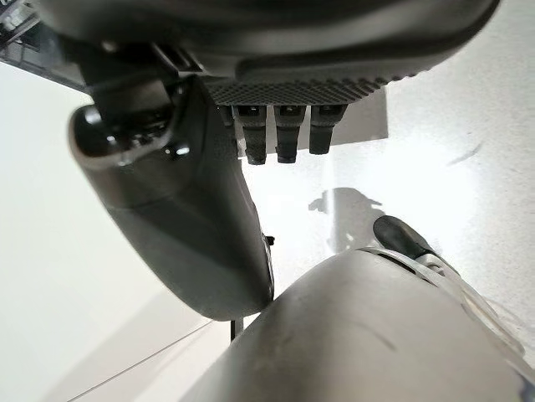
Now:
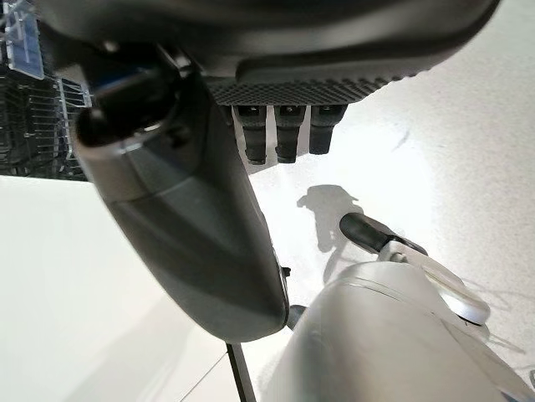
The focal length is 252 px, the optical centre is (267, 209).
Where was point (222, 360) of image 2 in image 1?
hidden
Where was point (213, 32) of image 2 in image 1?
on the gripper
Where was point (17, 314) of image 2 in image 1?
[54, 215]
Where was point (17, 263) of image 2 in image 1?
[64, 169]
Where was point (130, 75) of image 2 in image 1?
on the gripper
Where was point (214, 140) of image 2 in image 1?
on the gripper
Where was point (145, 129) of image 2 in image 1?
on the gripper
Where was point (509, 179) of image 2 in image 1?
out of view
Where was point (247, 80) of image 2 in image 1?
on the gripper
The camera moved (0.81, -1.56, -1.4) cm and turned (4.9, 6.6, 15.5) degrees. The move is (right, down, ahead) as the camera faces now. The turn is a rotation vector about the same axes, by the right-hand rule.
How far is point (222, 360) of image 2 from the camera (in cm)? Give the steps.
In image 1: hidden, so can't triangulate
Depth: about 63.1 cm
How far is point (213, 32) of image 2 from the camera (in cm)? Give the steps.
In image 1: it moves with the camera, so can't triangulate
Depth: about 4.7 cm
